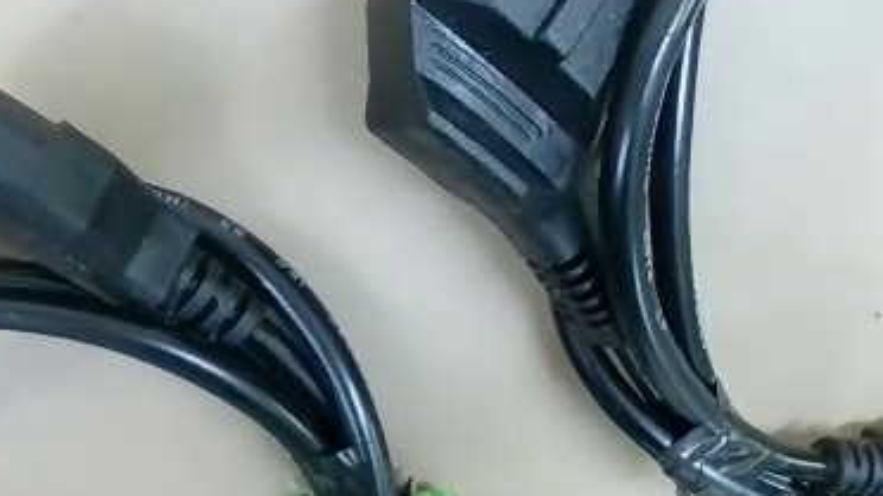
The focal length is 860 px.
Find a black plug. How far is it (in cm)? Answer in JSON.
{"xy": [502, 3], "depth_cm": 9.7}
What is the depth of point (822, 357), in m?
0.158
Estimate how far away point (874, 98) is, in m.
0.142
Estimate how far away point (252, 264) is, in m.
0.132
